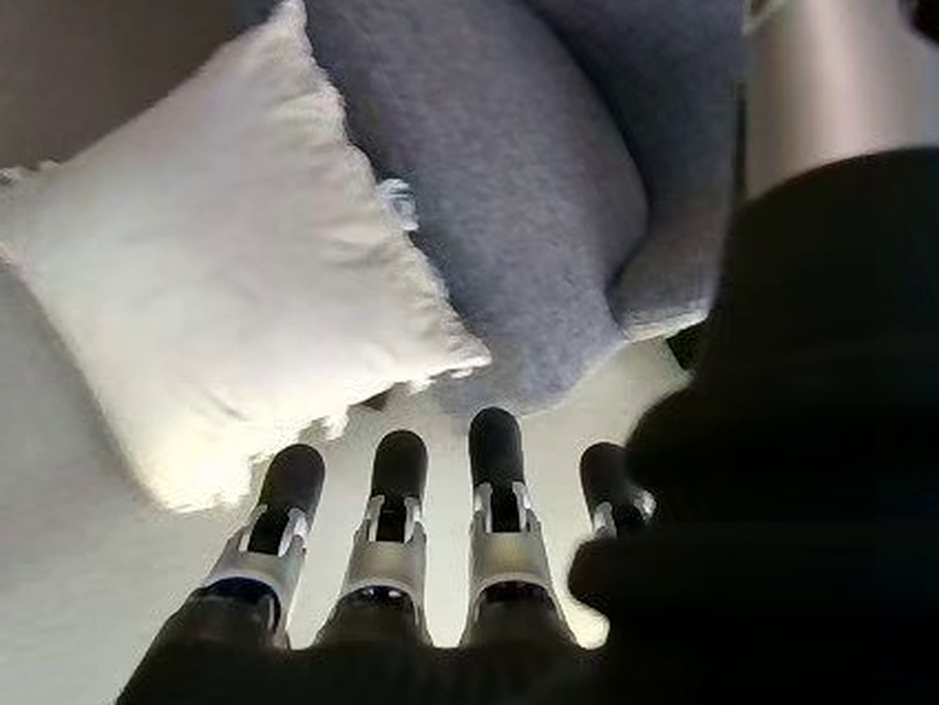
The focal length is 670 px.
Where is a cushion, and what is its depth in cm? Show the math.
Pixel: (226, 279)
Opposite edges: (143, 115), (307, 423)
Apparent span = √((307 − 143)² + (423 − 115)²) = 349 px
Actual span ≈ 32.7 cm
Depth = focal length × actual span ÷ apparent span = 670 × 32.7 ÷ 349 = 62.8 cm
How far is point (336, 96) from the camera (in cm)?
63.9
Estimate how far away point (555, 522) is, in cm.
121.1
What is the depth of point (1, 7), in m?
0.82
